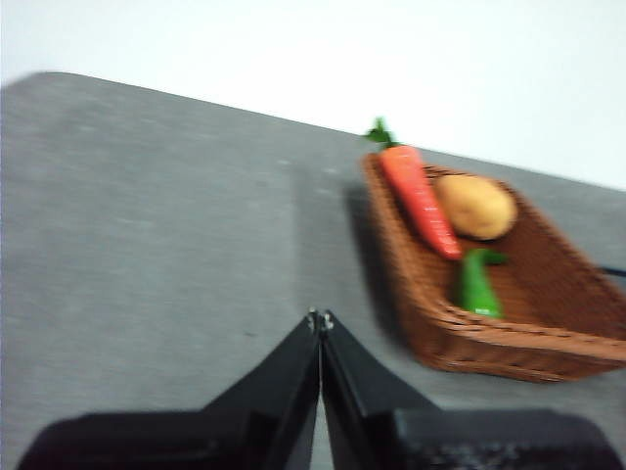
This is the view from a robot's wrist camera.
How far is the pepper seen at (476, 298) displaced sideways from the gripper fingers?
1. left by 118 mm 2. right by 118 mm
2. right by 118 mm
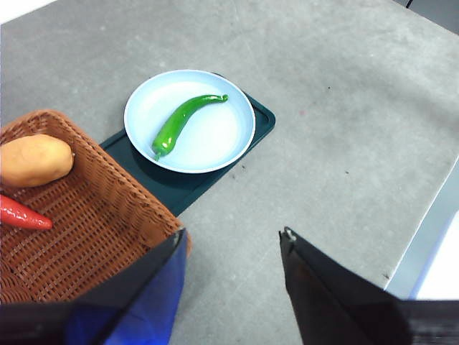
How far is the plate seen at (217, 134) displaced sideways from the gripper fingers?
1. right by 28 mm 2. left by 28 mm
2. left by 28 mm
